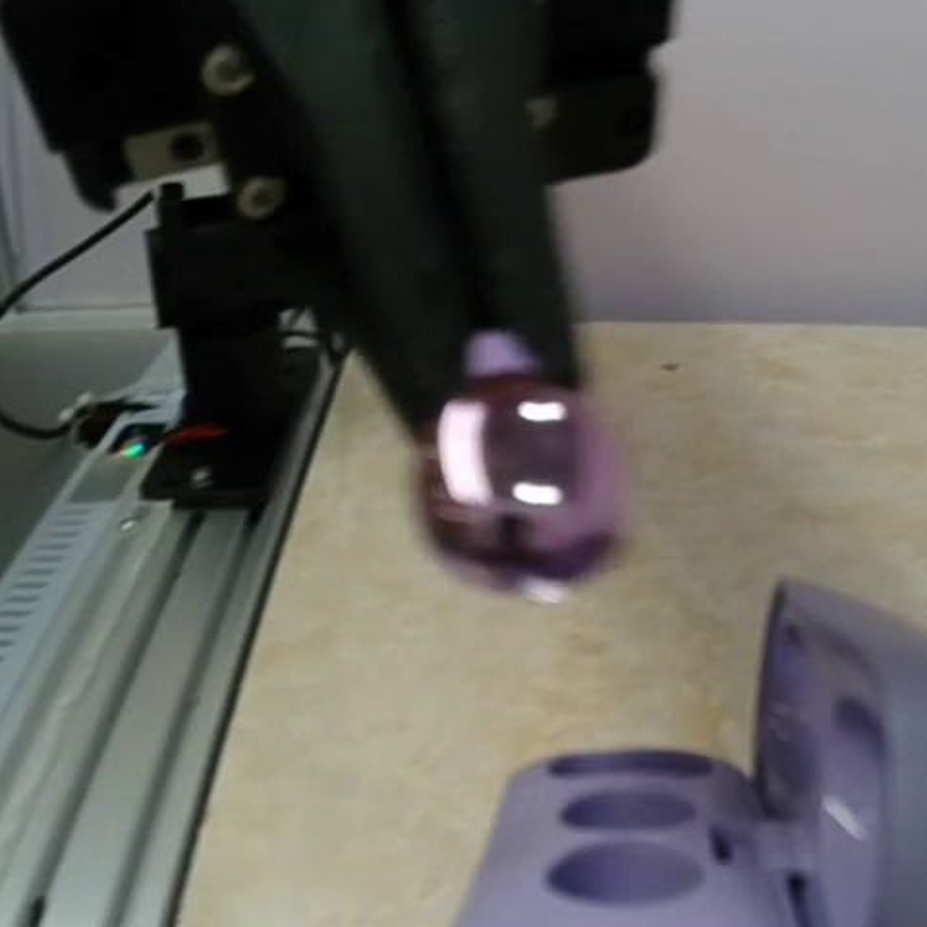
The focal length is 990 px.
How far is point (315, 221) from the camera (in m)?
0.13
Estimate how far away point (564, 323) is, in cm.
9.0
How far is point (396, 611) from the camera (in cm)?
42.6
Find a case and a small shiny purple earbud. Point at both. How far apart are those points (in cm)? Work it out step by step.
Case: pixel (881, 812), depth ≈ 6.1 cm
Small shiny purple earbud: pixel (522, 462), depth ≈ 7.9 cm
Difference in the image plane ≈ 3.4 cm
Depth difference = 7.9 - 6.1 = 1.8 cm
Distance = √(difference in the image plane² + depth difference²) = √(3.4² + 1.8²) = 3.8 cm
